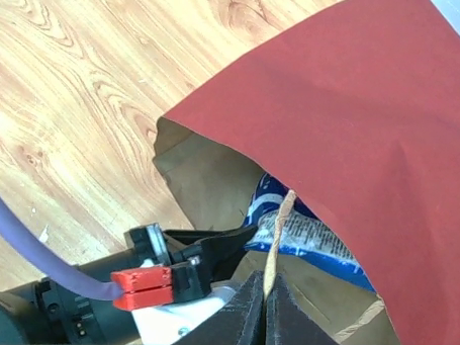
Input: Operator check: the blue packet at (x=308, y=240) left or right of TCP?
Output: right
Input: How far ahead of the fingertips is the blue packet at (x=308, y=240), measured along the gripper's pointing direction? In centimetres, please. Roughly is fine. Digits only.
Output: 10
